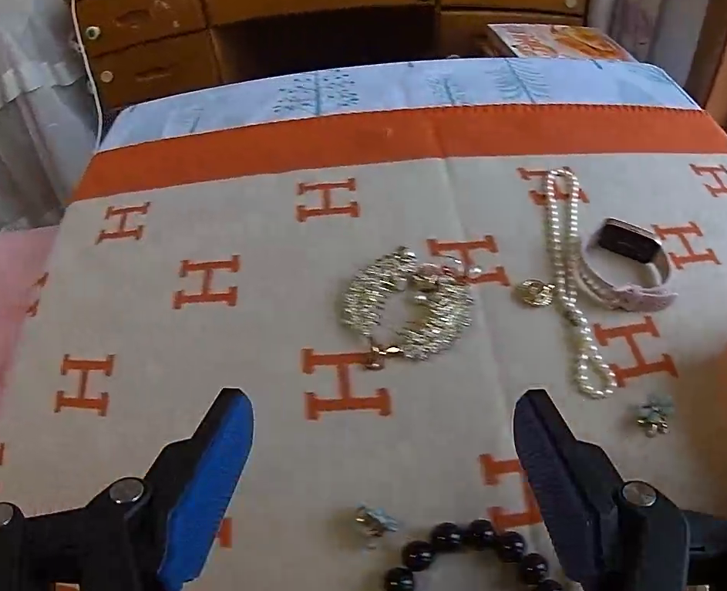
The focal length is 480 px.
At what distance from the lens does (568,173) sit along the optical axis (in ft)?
1.11

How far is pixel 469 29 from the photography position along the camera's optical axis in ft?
2.90

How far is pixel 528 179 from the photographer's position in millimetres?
344

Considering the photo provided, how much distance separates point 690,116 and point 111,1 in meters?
1.09

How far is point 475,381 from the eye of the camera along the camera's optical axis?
0.828 feet

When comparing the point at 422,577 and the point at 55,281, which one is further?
the point at 55,281

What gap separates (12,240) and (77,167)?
60.3 centimetres

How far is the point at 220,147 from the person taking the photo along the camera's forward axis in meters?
0.40

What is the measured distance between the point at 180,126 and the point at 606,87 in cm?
45.2

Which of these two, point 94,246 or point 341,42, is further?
point 341,42

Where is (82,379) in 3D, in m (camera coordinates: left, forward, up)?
(0.186, 0.271, -0.057)

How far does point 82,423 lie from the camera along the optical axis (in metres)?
0.25

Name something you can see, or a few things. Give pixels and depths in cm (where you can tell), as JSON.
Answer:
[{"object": "rhinestone necklace", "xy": [407, 305]}, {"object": "pearl necklace", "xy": [569, 278]}, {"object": "pink watch", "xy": [631, 259], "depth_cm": 29.1}]

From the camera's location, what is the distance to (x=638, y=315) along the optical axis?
0.27 m

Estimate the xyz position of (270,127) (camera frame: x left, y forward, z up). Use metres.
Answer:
(0.087, 0.414, 0.154)

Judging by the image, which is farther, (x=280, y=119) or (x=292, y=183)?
(x=280, y=119)

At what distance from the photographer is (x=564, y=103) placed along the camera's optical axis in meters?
0.41

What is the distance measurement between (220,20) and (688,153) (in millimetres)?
927
